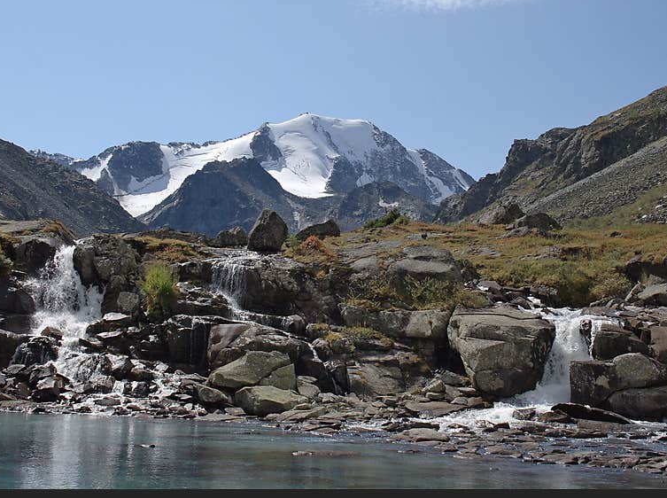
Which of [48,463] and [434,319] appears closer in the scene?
[48,463]

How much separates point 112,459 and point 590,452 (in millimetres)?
13993

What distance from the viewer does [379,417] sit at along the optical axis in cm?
2652

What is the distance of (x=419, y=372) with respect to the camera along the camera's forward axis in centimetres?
3376

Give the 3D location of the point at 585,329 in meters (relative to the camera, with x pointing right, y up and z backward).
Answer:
(12.91, -4.13, -32.56)

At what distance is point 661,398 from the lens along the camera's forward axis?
2745cm

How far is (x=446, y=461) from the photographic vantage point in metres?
17.8

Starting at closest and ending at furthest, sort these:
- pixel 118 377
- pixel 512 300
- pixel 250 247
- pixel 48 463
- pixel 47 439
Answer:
1. pixel 48 463
2. pixel 47 439
3. pixel 118 377
4. pixel 512 300
5. pixel 250 247

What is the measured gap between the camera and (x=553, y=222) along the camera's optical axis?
2731 inches

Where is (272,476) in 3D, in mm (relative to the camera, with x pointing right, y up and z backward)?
(-1439, -5349, -14592)

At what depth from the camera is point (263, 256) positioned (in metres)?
46.7

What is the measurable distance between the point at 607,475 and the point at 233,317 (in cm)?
2515

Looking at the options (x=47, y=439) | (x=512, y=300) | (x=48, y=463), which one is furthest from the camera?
(x=512, y=300)

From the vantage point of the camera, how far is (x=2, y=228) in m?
46.6

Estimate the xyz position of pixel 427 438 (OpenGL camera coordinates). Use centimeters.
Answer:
(327, -661, -2186)

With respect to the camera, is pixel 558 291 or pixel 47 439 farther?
pixel 558 291

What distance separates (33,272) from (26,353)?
995 centimetres

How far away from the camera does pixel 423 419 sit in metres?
25.9

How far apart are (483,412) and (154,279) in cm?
2054

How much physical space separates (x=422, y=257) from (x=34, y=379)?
2499 centimetres

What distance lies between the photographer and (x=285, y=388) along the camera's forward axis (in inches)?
1178

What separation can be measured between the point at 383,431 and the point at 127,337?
17526 mm
